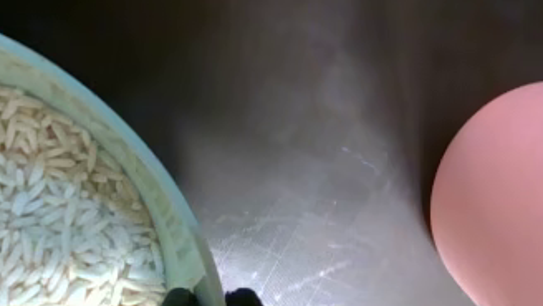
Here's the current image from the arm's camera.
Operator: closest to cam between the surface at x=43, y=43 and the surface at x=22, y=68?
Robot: The surface at x=22, y=68 is nearer the lens.
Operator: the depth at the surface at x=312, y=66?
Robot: The camera is 127 millimetres from the surface at x=312, y=66.
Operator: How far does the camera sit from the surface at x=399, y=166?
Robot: Roughly 138 millimetres.
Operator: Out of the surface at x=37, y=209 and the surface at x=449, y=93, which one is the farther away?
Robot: The surface at x=449, y=93, I'd say.
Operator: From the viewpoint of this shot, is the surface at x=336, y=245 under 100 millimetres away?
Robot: no
